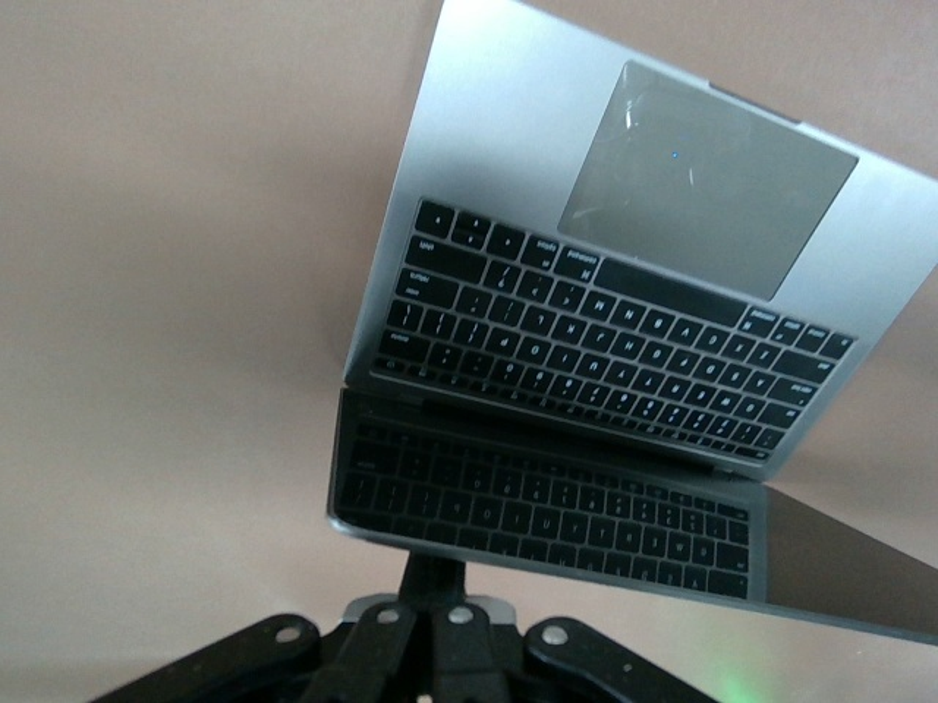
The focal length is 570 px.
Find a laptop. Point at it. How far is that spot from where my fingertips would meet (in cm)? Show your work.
Where the fingertips would meet: pixel (437, 572), depth: about 16.4 cm
Laptop: pixel (636, 271), depth: about 30.6 cm
Ahead = object depth - fingertip depth = 30.6 - 16.4 = 14.2 cm
Right of the fingertips: about 9.8 cm
Down from the fingertips: about -10.9 cm
Total distance = sqrt(ahead^2 + right^2 + down^2) = sqrt(14.2^2 + 9.8^2 + (-10.9)^2) = 20.4 cm
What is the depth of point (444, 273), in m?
0.297
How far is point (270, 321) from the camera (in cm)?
30.8
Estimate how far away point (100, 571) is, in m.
0.389
